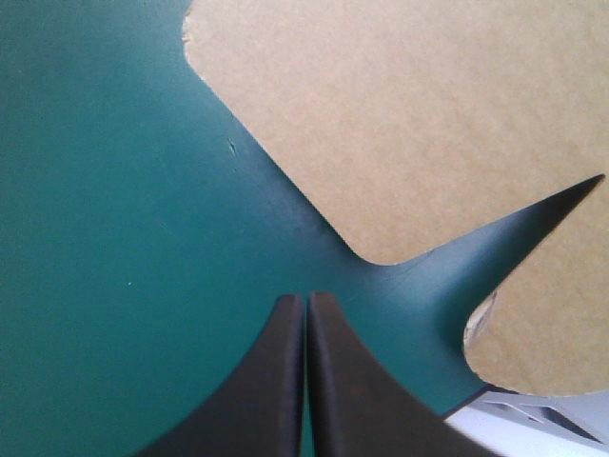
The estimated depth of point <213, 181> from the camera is 9 inches.
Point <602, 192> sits 9 inches from the camera.
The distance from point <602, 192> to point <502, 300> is 3 inches.
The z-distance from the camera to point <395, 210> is 9 inches.
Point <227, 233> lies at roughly 9 inches from the camera.
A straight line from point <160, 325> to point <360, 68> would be 6 inches long.
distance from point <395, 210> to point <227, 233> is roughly 3 inches
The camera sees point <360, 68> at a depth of 9 inches.
